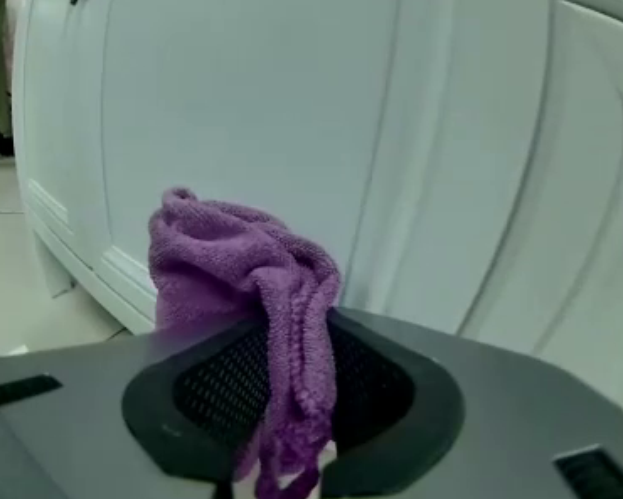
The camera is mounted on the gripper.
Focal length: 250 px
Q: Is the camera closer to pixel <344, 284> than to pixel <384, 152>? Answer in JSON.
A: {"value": false}
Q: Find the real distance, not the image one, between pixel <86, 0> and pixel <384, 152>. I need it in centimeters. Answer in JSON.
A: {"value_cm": 23.8}
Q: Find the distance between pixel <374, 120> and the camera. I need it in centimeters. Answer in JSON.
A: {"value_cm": 7.3}
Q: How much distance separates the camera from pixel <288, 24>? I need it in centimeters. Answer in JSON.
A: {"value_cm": 6.7}
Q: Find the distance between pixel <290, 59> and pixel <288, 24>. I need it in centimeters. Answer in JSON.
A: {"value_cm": 1.4}
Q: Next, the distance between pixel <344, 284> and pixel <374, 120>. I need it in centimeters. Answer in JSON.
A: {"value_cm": 6.3}
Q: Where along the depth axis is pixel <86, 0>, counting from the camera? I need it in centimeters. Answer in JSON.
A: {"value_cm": 8.7}
